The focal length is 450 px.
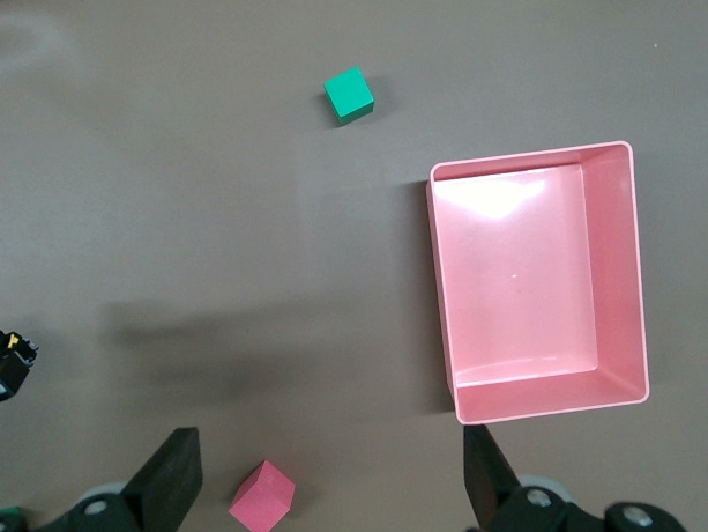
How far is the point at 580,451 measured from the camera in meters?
0.653

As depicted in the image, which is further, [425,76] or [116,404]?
[116,404]

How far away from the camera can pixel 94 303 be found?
64.7cm

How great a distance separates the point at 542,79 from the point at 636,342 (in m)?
0.374

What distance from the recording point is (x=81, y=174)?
633mm

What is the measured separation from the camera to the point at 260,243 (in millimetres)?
637

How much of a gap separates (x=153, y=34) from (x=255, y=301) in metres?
0.395

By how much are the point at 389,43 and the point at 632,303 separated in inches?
18.46

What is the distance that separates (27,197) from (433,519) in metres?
0.756

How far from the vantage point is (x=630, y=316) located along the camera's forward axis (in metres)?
0.562

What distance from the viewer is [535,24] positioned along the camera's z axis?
607 mm

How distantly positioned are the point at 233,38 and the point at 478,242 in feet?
1.448

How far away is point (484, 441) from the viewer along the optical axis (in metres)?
0.132

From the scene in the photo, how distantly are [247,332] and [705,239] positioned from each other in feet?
2.198

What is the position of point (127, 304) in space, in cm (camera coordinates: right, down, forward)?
(-32.6, 5.6, 64.7)

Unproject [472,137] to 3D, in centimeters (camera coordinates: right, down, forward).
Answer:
(16.6, -18.0, 62.0)

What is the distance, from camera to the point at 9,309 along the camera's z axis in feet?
2.128

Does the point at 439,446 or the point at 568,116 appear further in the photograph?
the point at 439,446

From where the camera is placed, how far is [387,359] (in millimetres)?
647

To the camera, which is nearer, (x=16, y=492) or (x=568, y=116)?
(x=568, y=116)

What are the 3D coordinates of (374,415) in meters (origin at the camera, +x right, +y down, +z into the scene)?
(0.031, 0.220, 0.654)
